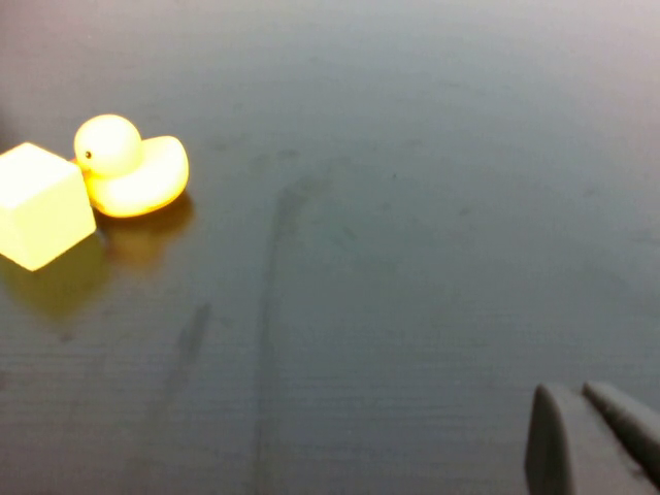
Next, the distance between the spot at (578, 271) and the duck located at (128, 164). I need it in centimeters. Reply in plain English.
Straight-line distance, the spot at (578, 271) to the duck located at (128, 164): 25.5 centimeters.
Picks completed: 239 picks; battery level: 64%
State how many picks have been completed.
239 picks have been completed.
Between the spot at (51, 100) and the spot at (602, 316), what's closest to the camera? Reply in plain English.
Between the spot at (51, 100) and the spot at (602, 316), the one that comes first in depth is the spot at (602, 316).
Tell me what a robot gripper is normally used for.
A robot gripper is normally used for grasping and holding objects.
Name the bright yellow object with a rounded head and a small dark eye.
It is a toy duck, like a rubber duck.
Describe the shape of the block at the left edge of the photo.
The block is shaped like a cube.
